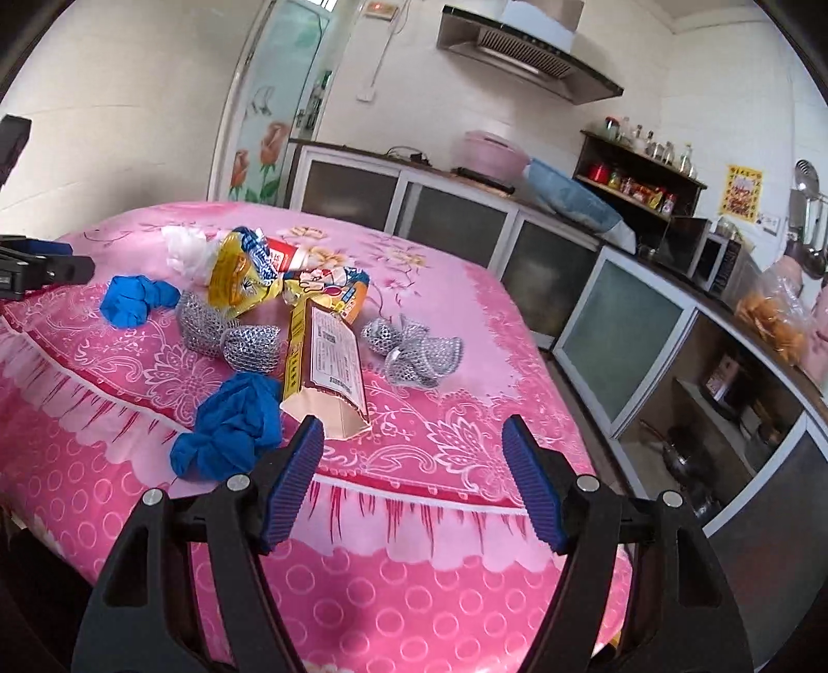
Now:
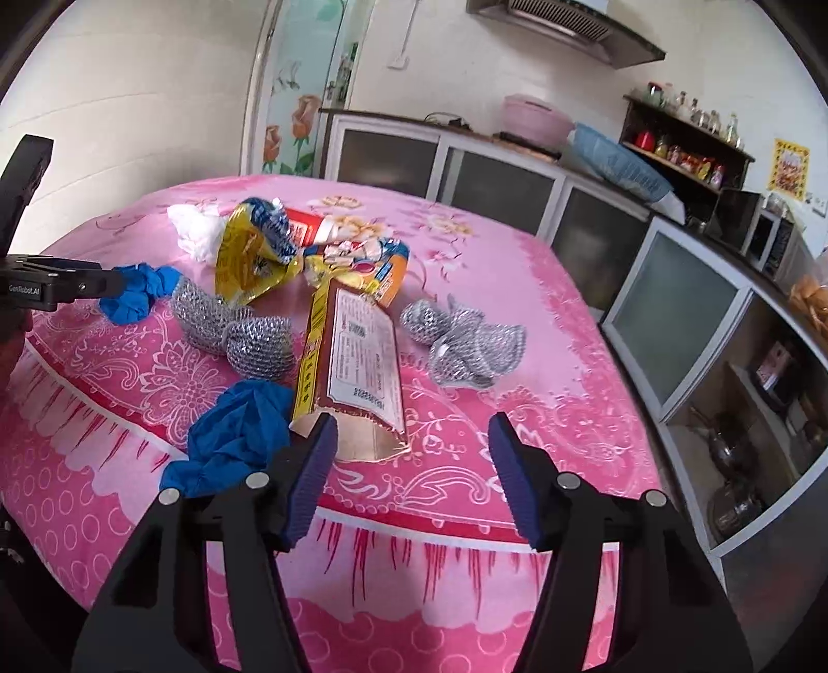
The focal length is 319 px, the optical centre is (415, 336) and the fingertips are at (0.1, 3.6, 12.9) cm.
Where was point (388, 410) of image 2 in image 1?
[355, 396]
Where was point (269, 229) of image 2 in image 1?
[255, 255]
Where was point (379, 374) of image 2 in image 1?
[347, 370]
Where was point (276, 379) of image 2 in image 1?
[266, 373]
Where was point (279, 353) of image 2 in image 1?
[269, 353]
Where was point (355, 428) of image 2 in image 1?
[328, 414]
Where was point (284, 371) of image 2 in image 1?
[272, 368]
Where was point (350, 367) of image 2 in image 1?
[326, 363]
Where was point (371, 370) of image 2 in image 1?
[341, 366]
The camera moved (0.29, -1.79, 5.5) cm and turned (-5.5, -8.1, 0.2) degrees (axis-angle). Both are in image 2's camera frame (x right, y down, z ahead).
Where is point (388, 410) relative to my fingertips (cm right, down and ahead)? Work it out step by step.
Match in image 1: (355, 396)
Lens distortion: small
Without the rotation = (355, 396) rotated by (5.5, 8.1, -0.2) degrees = (401, 364)
Parallax in y = 364 − 410 = -46 px
Pixels from centre = 364 − 336 = 28 px
Depth = (focal length × move down − pixels from centre × move ahead) / parallax = (319 × (-1.79) − 28 × 5.5) / (-46) = (-571.01 − 154) / (-46) = -725.01 / (-46) = 15.8 cm
Right of the camera = (x − centre x) × depth / focal length = (388 − 415) × 15.8 / 319 = -1.3 cm
Down from the camera = (y − centre y) × depth / focal length = (410 − 336) × 15.8 / 319 = 3.7 cm
Offset = (right, down, depth) − fingertips = (-1.3, 3.7, 15.8) − (0.1, 3.6, 12.9) = (-1.4, 0.1, 2.9) cm
Would the fingertips close on that exact spot? no
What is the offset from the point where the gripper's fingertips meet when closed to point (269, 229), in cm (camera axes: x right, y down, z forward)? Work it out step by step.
Match in image 1: (255, 255)
Lens distortion: too large to triangulate
Depth by eye ≈ 22.2 cm
Right of the camera ≈ -11.4 cm
Down from the camera ≈ -8.4 cm
Offset = (right, down, depth) − fingertips = (-11.4, -8.4, 22.2) − (0.1, 3.6, 12.9) = (-11.5, -12.0, 9.3) cm
Would the fingertips close on that exact spot? no
